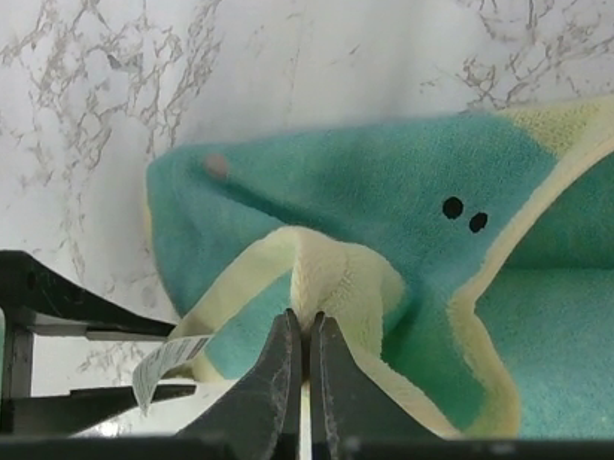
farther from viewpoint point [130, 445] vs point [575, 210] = point [575, 210]
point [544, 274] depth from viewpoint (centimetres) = 21.6
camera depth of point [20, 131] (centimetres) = 39.5
